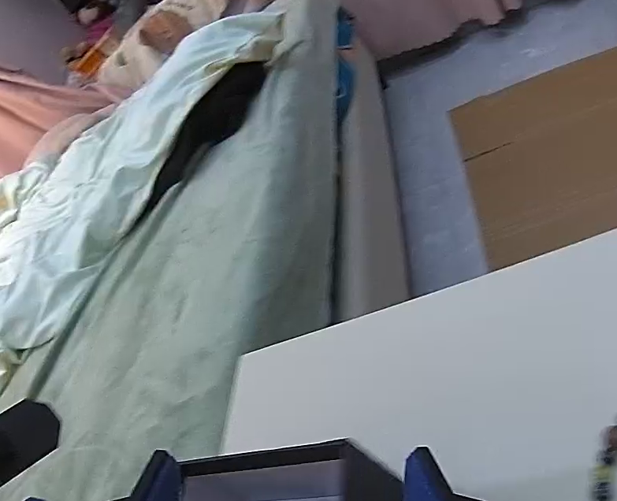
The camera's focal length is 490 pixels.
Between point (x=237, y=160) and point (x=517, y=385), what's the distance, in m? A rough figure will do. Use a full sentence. Point (x=237, y=160) and point (x=517, y=385) are 0.48 metres apart.
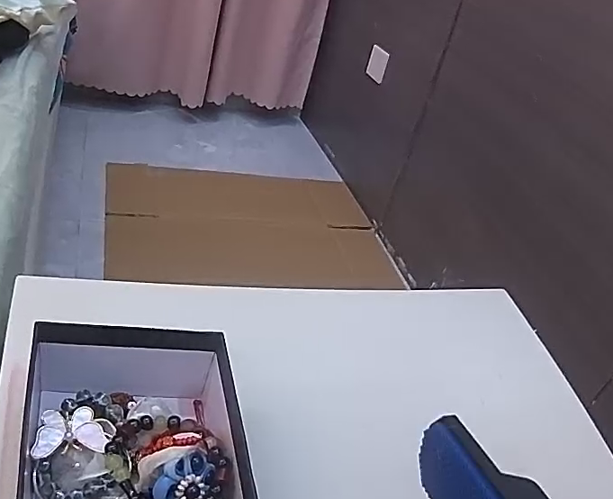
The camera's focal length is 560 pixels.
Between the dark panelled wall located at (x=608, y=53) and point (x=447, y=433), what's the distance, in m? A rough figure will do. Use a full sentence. The dark panelled wall located at (x=608, y=53) and point (x=447, y=433) are 0.89 metres apart.
